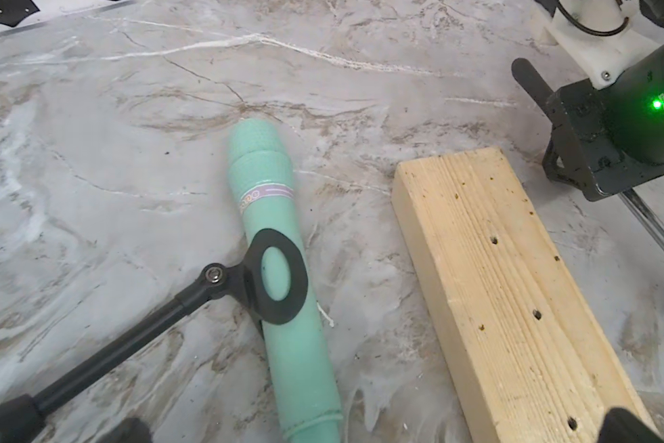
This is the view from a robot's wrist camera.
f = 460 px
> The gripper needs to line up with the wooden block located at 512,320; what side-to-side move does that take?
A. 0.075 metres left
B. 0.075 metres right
B
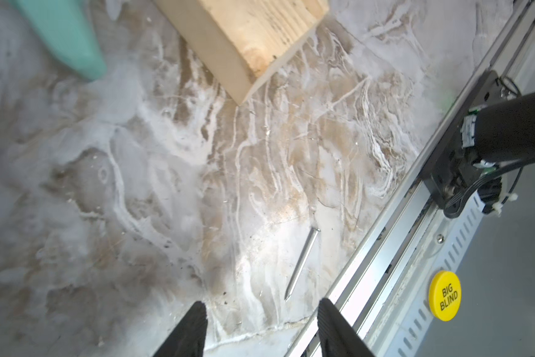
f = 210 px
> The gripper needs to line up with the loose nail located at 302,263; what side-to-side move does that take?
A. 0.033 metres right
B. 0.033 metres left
A
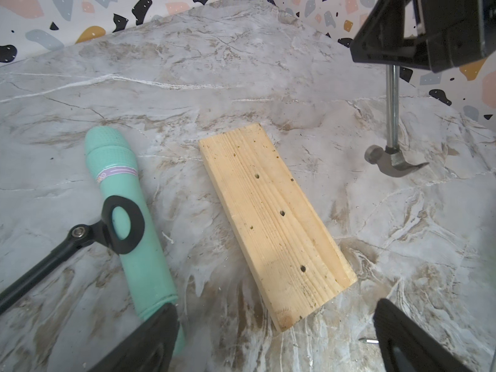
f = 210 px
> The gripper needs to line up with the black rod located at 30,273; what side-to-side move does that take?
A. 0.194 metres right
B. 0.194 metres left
B
